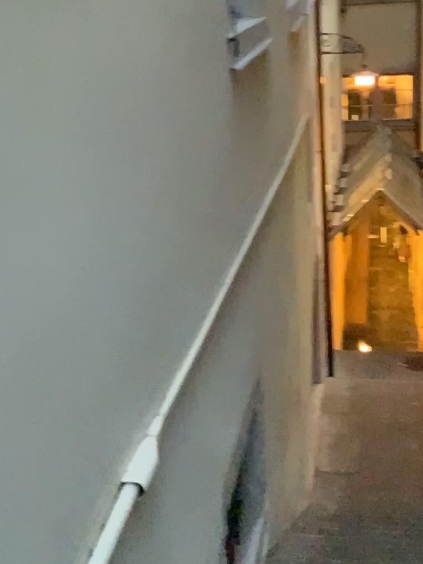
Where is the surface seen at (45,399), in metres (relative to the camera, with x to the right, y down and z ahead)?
(-0.36, 0.25, 1.97)

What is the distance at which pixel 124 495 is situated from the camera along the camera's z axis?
2.55 metres

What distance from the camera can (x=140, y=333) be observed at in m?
2.75

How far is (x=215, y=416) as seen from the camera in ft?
12.6

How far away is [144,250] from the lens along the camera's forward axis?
9.03 ft

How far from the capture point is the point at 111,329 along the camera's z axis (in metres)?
2.45

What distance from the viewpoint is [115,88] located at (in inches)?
94.6

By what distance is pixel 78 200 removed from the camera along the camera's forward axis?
7.03ft

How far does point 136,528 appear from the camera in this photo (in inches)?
108

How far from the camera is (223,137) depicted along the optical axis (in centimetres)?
414
